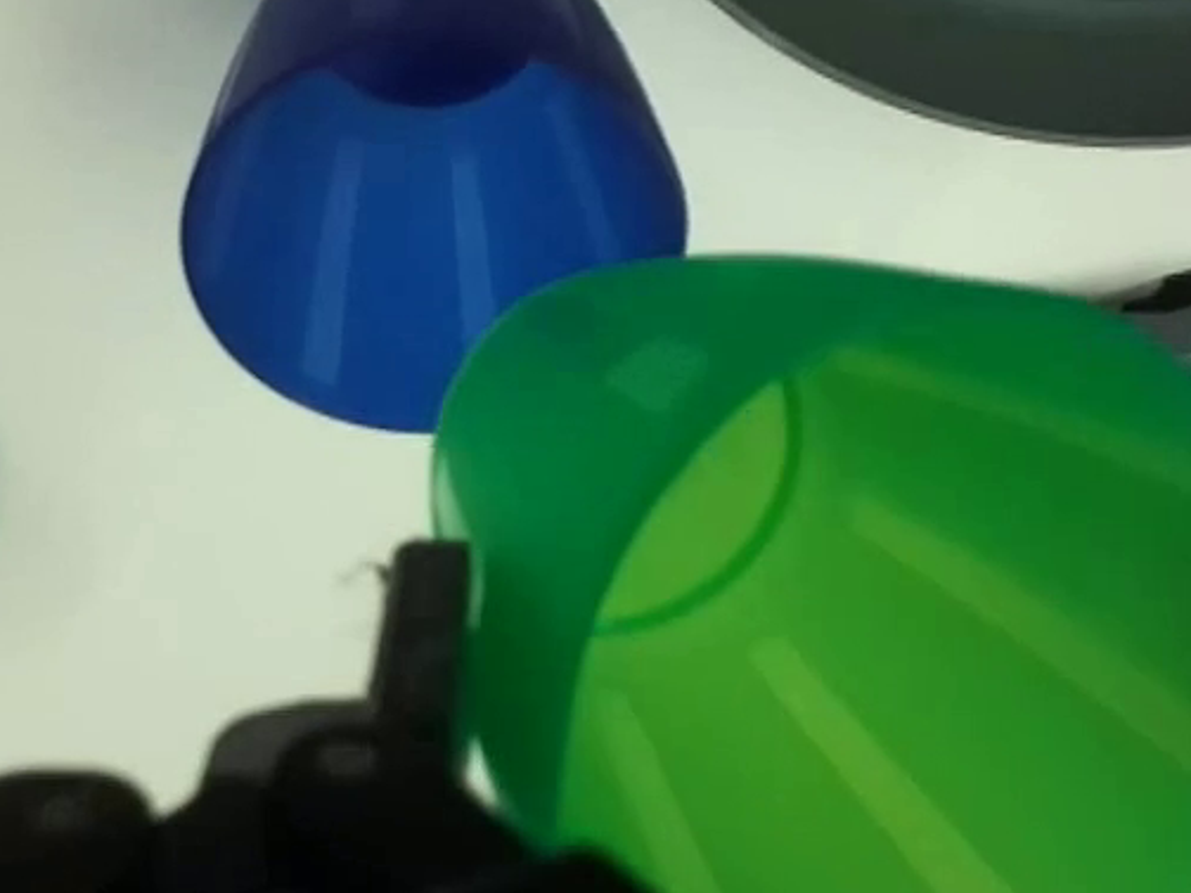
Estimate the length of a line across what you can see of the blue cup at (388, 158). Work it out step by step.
Physical size ≈ 7.7 cm
Endpoints: (194, 297), (598, 8)
Size in pixels = √((598 - 194)² + (297 - 8)²) = 497 px
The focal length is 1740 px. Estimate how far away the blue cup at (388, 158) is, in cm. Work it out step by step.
Depth = focal length × physical size / size in pixels = 1740 × 7.7 / 497 = 27.0 cm
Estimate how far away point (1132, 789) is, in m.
0.17
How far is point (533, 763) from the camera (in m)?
0.14
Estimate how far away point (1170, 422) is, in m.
0.17
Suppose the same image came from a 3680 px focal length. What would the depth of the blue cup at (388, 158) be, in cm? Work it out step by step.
Depth = focal length × physical size / size in pixels = 3680 × 7.7 / 497 = 57.0 cm
